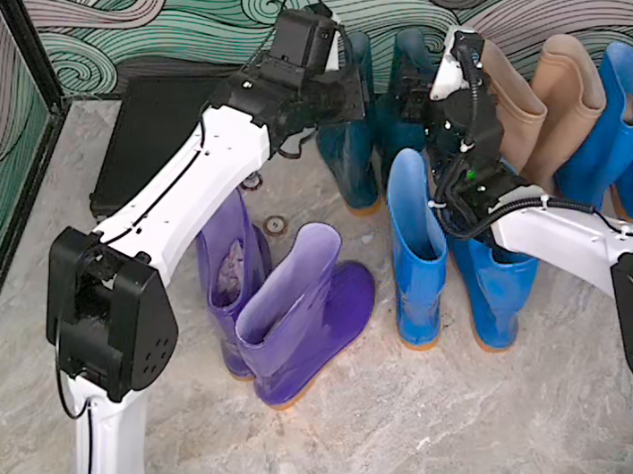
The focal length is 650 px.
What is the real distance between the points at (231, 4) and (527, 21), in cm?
52.6
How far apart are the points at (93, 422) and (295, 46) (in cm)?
39.8
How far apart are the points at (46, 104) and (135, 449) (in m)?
0.816
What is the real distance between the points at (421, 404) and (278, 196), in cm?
40.3
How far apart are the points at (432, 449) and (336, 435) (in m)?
0.125
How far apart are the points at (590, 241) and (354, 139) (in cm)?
39.0
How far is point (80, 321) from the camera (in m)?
0.533
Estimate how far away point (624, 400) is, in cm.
87.5
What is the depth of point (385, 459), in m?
0.826
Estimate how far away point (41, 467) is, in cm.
81.8
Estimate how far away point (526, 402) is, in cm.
87.3
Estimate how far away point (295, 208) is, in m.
1.074
